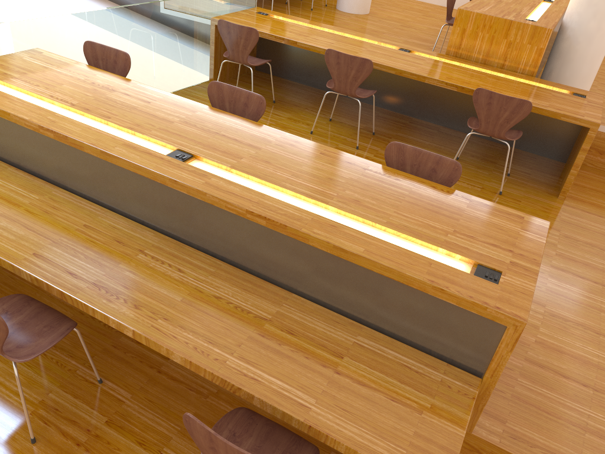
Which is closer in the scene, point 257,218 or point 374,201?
point 257,218

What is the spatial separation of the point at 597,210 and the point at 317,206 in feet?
8.46

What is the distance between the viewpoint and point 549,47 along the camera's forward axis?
17.1 feet

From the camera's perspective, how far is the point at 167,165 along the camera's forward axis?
2.30 meters

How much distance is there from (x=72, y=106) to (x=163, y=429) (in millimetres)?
1649

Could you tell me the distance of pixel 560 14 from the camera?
15.3ft

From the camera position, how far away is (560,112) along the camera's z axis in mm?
3587

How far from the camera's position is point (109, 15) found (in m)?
3.75

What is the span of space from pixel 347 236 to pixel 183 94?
3.11 m

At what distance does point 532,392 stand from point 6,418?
2.25m

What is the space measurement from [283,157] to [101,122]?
3.07 feet

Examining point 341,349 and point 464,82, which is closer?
point 341,349

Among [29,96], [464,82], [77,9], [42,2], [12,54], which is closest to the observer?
[29,96]

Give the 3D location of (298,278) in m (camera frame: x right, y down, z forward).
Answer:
(-0.02, 0.21, 2.15)

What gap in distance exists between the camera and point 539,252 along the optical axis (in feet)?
6.86

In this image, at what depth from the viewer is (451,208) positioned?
2.29 metres

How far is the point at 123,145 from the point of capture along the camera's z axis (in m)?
2.40

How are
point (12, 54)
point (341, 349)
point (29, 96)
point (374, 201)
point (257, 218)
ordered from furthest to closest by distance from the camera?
point (12, 54) > point (29, 96) > point (374, 201) > point (257, 218) > point (341, 349)

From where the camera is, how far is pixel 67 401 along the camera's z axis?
2.31 metres

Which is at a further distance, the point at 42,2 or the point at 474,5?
the point at 42,2

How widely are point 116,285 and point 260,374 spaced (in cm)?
71

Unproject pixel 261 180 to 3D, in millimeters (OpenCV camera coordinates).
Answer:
(-180, -204, 2300)

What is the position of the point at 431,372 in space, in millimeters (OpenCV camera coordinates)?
(472, 530, 1914)
